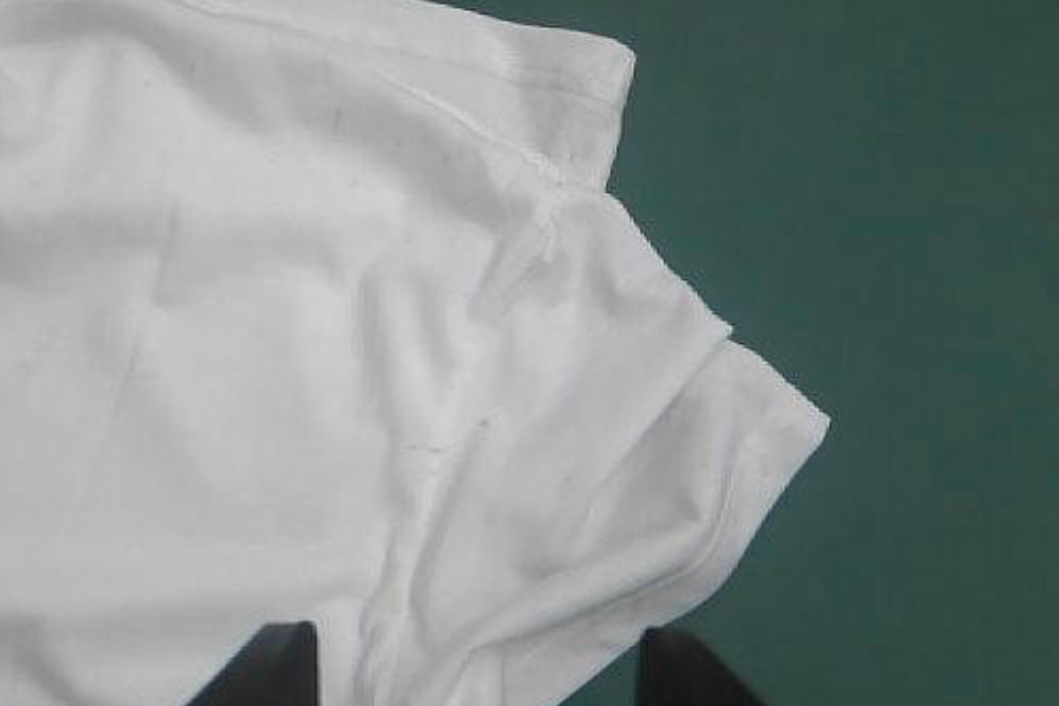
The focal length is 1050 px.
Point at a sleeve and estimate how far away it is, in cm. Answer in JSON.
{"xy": [630, 443], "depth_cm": 36.5}
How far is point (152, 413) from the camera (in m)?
0.37
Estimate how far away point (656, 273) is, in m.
0.38
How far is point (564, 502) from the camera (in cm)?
36.0
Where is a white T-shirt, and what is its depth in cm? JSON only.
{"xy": [228, 303], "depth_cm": 37.6}
